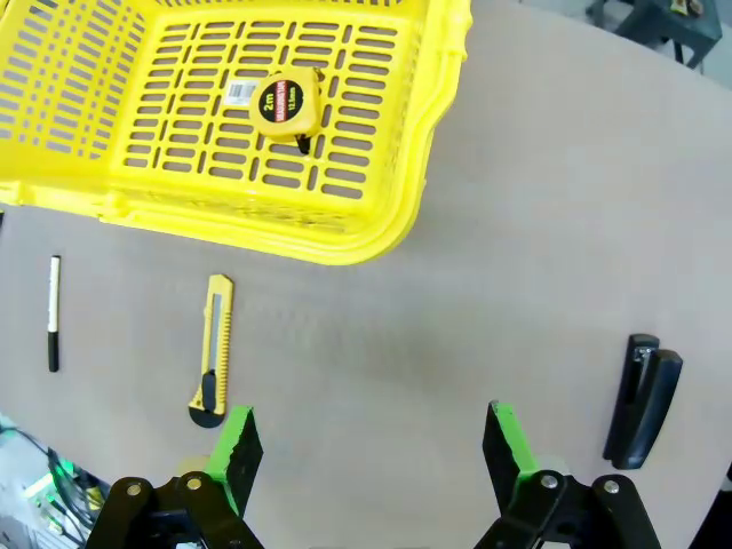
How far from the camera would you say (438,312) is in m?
0.34

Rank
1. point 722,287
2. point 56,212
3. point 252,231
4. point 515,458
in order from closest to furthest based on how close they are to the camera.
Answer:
point 515,458 < point 252,231 < point 722,287 < point 56,212

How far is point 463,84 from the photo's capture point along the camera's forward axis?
323 mm

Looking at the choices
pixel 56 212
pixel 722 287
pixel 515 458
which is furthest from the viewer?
pixel 56 212

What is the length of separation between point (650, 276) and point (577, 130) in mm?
145

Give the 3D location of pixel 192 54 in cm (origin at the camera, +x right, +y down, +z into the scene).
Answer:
(-17.2, -22.8, 34.3)

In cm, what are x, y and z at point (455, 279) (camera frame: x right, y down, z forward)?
(7.2, -0.4, 33.5)

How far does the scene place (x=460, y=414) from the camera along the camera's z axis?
0.34 m

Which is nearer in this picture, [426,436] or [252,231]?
[252,231]

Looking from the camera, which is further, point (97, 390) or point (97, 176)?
point (97, 390)

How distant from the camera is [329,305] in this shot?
1.141ft

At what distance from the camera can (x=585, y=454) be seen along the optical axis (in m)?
0.33

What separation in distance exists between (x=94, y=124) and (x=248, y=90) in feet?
0.52

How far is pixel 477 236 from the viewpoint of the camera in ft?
1.08

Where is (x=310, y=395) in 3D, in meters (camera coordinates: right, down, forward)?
(-0.049, 0.096, 0.355)

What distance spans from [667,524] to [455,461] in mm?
280

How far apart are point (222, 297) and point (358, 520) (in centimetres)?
24.6

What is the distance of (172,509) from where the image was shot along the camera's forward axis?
84mm

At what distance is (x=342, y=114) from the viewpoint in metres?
0.33

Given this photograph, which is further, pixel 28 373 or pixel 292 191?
pixel 28 373

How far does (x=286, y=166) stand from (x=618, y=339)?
327 mm

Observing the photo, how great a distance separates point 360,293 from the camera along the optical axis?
1.130 ft

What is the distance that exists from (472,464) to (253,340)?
0.741ft
